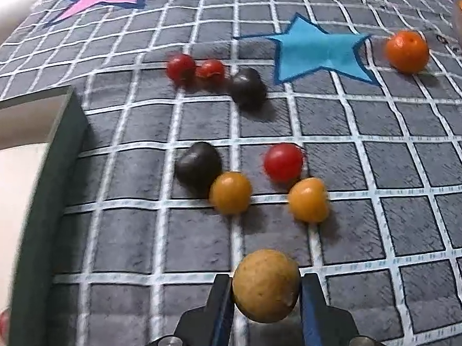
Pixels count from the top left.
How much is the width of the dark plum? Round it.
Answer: 2 cm.
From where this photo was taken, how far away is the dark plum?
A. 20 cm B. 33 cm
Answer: A
